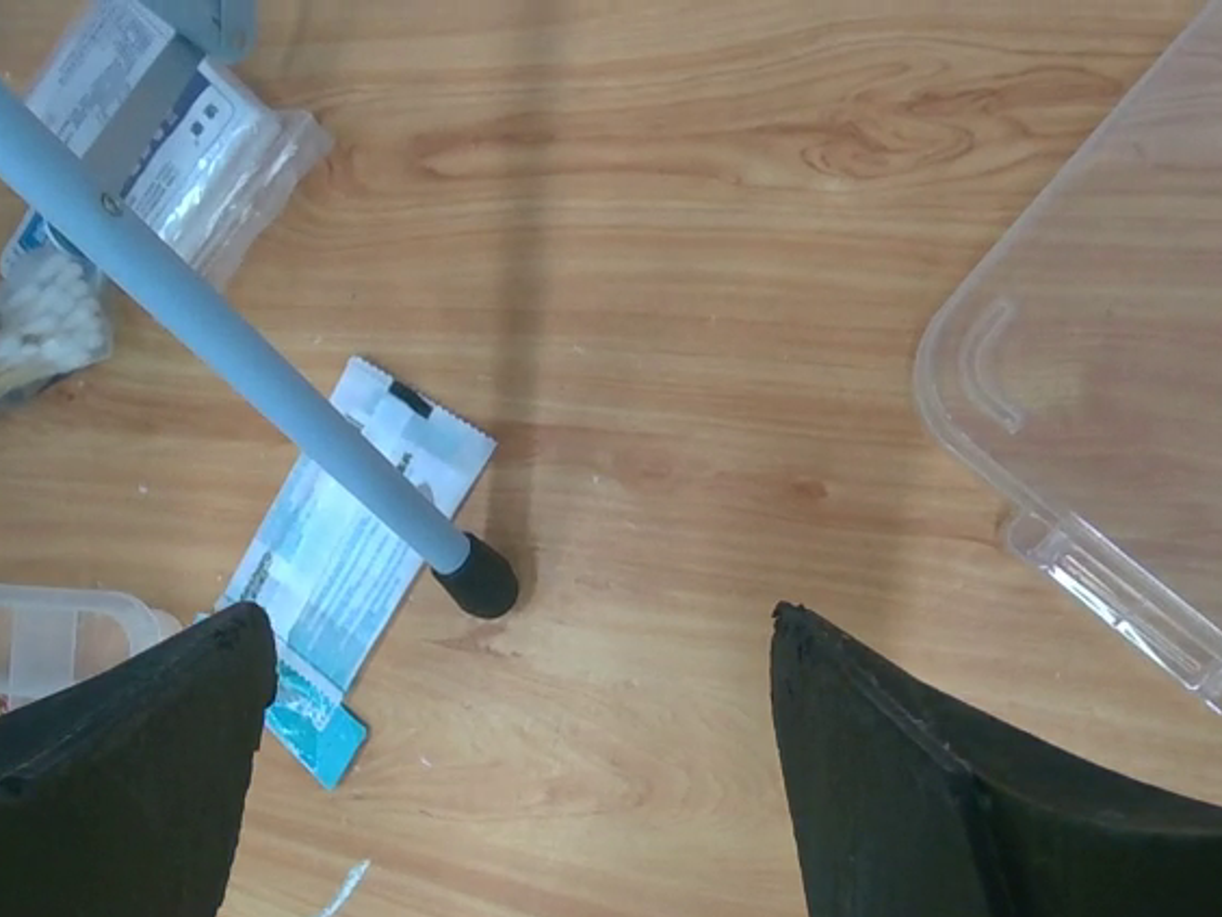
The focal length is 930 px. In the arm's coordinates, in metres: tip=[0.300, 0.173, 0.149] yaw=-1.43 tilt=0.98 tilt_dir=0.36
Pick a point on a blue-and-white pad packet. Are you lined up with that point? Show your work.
Blue-and-white pad packet: at (330, 569)
Where the gripper would land if lowered vertically: (672, 606)
Error right in the image ≈ -0.115 m
Error up in the image ≈ 0.012 m
Image right, in the arm's axes = (cos(yaw), sin(yaw)) = (cos(-1.43), sin(-1.43)) = (0.140, -0.990)
Image up, in the arm's axes = (-sin(yaw), cos(yaw)) = (0.990, 0.140)
Move = error right · image right + error up · image up = -0.115 · (0.140, -0.990) + 0.012 · (0.990, 0.140) = (-0.004, 0.116) m
Target = tip + move = (0.300, 0.173) + (-0.004, 0.116) = (0.296, 0.289) m
Distance to move = √((-0.004)² + 0.116²) = 0.116 m
Lined up (within 0.02 m)? 0.116 ≥ 0.02, so no
